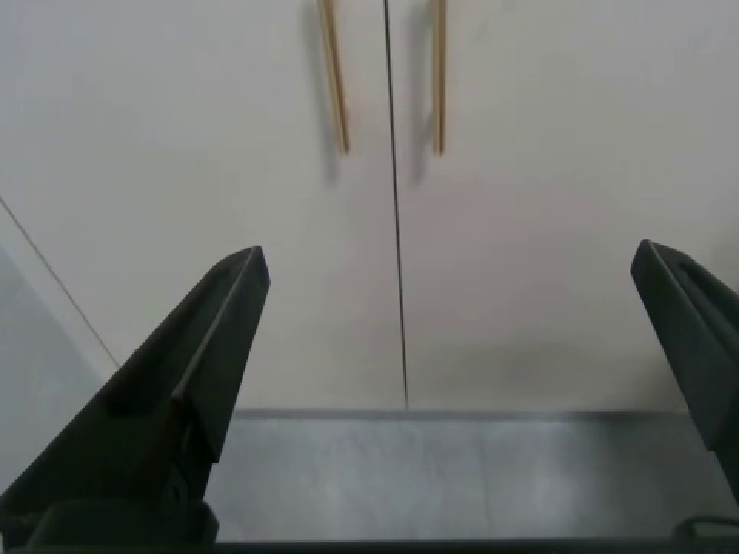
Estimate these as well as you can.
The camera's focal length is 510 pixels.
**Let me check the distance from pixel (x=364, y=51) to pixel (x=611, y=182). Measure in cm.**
Approximately 24 centimeters.

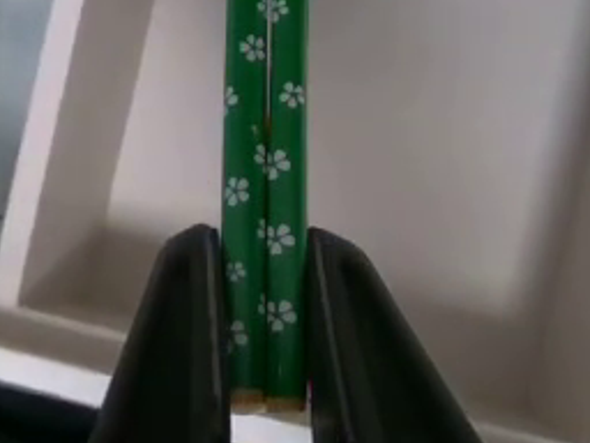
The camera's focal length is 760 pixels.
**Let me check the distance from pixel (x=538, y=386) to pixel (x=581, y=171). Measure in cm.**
Approximately 14 centimeters.

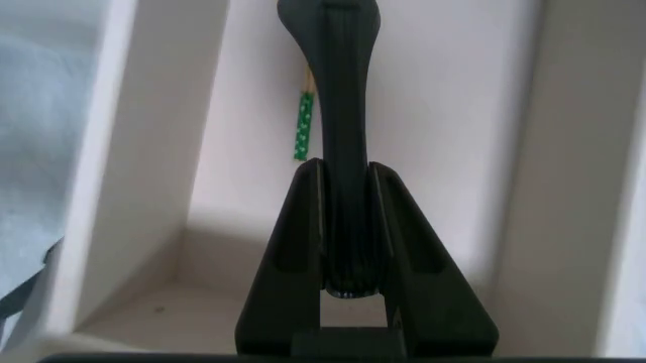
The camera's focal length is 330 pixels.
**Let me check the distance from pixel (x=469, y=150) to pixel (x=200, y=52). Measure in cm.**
Approximately 26 centimeters.

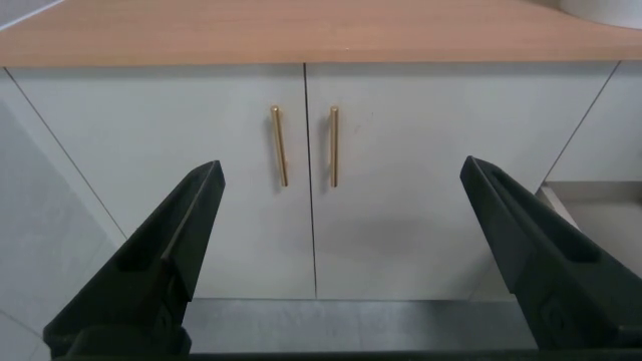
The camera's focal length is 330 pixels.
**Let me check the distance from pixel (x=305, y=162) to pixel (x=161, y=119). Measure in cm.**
Approximately 21 centimeters.

